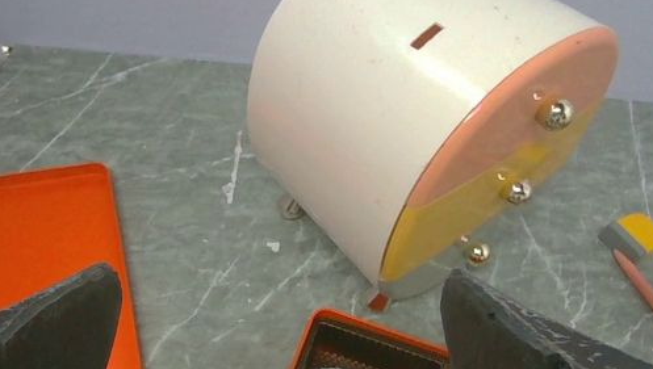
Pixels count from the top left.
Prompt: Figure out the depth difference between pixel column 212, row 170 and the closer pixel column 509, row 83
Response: 9.9 inches

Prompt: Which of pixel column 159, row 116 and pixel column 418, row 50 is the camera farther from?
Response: Pixel column 159, row 116

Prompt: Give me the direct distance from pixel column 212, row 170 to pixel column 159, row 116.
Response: 3.9 inches

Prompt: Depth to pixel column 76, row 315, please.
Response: 4.6 inches

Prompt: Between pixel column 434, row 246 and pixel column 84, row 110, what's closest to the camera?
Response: Pixel column 434, row 246

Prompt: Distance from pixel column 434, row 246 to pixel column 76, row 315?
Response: 12.5 inches

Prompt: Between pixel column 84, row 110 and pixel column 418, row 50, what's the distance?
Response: 16.2 inches

